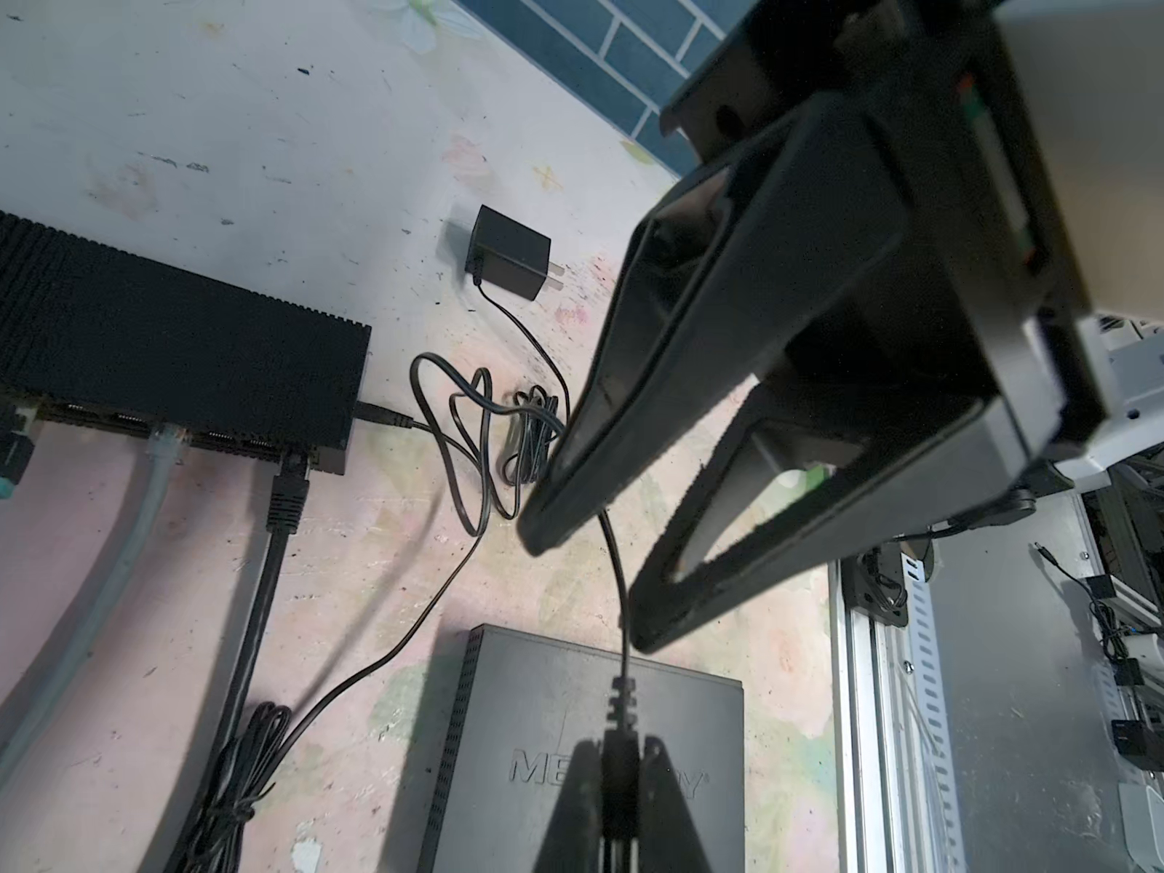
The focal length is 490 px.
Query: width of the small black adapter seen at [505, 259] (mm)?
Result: 49 millimeters
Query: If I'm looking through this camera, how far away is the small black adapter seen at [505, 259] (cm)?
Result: 31.1 centimeters
